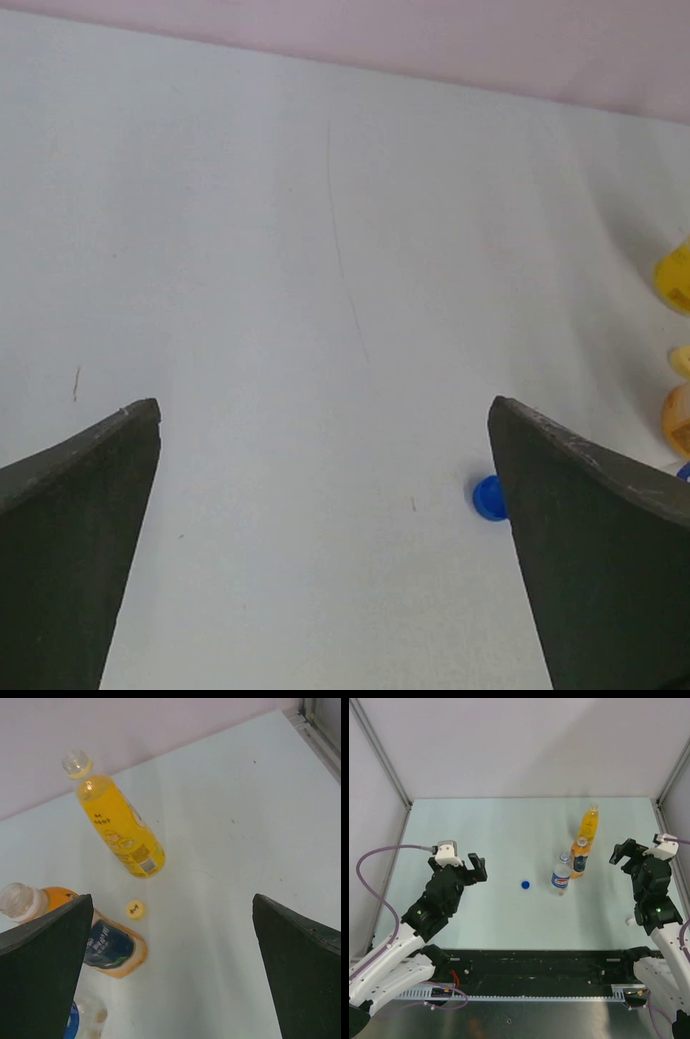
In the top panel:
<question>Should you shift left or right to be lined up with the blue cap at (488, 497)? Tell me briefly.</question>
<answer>Horizontally, the blue cap at (488, 497) is offset from the gripper to the right.</answer>
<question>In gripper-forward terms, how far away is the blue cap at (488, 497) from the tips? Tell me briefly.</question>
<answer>To be level with the blue cap at (488, 497), the gripper must still advance 3 inches.</answer>
